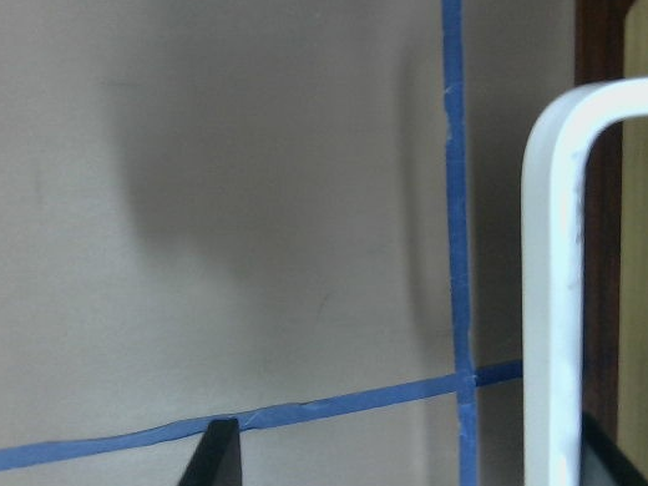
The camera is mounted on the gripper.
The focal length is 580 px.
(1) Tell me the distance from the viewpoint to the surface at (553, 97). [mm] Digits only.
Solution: 277
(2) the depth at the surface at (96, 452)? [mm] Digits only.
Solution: 266
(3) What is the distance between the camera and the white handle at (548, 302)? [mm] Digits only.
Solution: 146
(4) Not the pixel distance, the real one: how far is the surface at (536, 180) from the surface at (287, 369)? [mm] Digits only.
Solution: 166
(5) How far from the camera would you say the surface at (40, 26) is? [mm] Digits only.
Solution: 229
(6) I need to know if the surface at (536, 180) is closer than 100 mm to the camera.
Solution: No.
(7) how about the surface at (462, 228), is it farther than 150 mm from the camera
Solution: Yes.
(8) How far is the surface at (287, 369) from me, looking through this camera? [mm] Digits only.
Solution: 277
